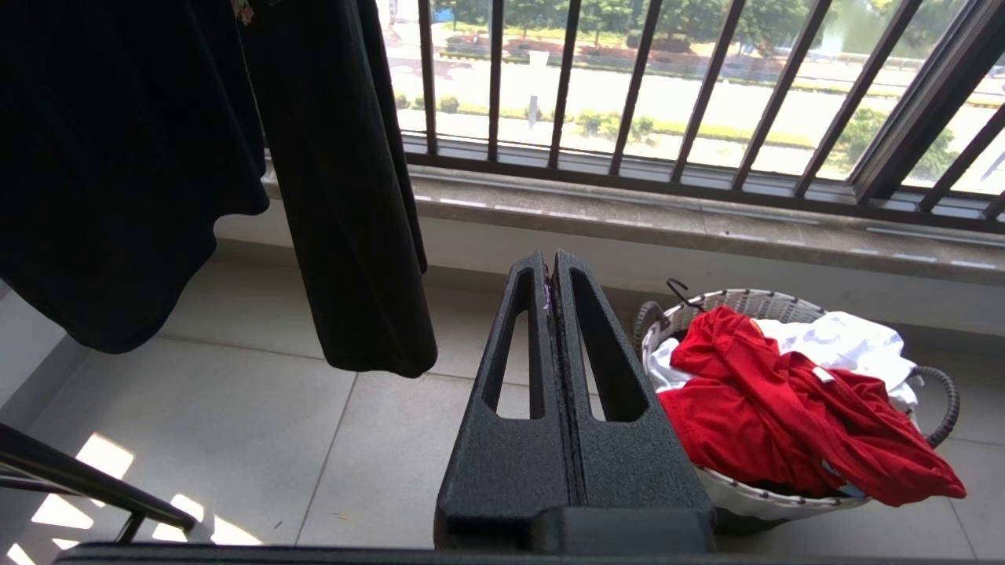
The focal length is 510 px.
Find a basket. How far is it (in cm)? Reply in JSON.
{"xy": [751, 508], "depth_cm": 69.4}
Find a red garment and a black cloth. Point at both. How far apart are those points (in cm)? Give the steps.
Red garment: pixel (765, 422), depth ~ 66.2 cm
Black cloth: pixel (316, 57), depth ~ 28.2 cm
Offset in the image plane ~ 54.5 cm
Depth offset = 66.2 - 28.2 = 38.0 cm
Total distance = sqrt(offset in the image plane**2 + depth offset**2) = sqrt(54.5**2 + 38.0**2) = 66.4 cm
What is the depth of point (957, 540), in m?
0.94
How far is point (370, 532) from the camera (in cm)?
91.6
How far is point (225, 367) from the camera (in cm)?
111.8
